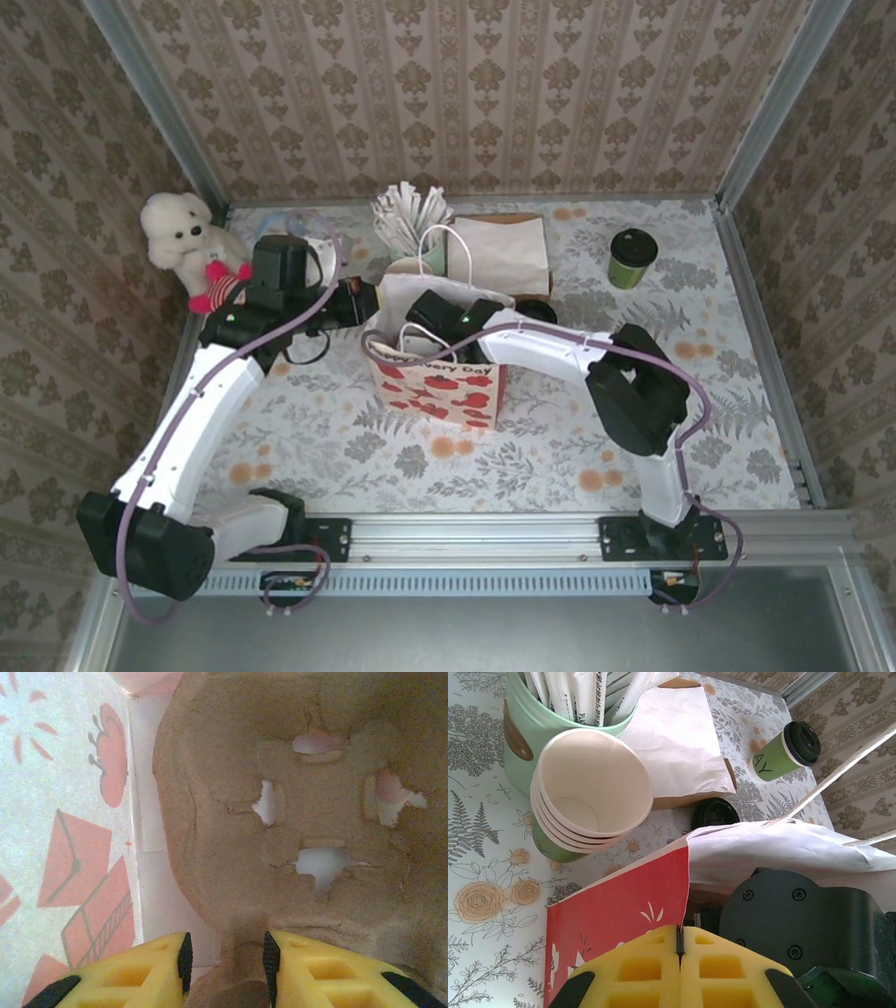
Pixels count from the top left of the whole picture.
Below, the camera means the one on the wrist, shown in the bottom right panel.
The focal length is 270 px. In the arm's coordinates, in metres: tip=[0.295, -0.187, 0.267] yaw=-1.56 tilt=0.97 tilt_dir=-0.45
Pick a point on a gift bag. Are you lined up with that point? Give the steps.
Gift bag: pixel (623, 903)
Spot straight below the gripper: (592, 944)
Gap right in the image ≈ 0.000 m
Gap up in the image ≈ 0.020 m
Image right, in the arm's axes = (cos(yaw), sin(yaw)) = (cos(-1.56), sin(-1.56)) = (0.011, -1.000)
Image up, in the arm's axes = (-sin(yaw), cos(yaw)) = (1.000, 0.011)
Move = gap right × image right + gap up × image up = 0.000 × (0.011, -1.000) + 0.020 × (1.000, 0.011) = (0.020, 0.000) m
New position = tip + move = (0.295, -0.187) + (0.020, 0.000) = (0.315, -0.187) m
Length of the move = √(0.020² + 0.000²) = 0.02000 m
Lined up (within 0.02 m)? 0.02000 ≥ 0.02, so no
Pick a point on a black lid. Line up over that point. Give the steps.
Black lid: pixel (715, 814)
Spot straight below the gripper: (592, 944)
Gap right in the image ≈ 0.218 m
Gap up in the image ≈ 0.202 m
Image right, in the arm's axes = (cos(yaw), sin(yaw)) = (cos(-1.56), sin(-1.56)) = (0.011, -1.000)
Image up, in the arm's axes = (-sin(yaw), cos(yaw)) = (1.000, 0.011)
Move = gap right × image right + gap up × image up = 0.218 × (0.011, -1.000) + 0.202 × (1.000, 0.011) = (0.204, -0.216) m
New position = tip + move = (0.295, -0.187) + (0.204, -0.216) = (0.499, -0.403) m
Length of the move = √(0.204² + (-0.216)²) = 0.297 m
Lined up before the move (within 0.02 m)? 0.297 ≥ 0.02, so no
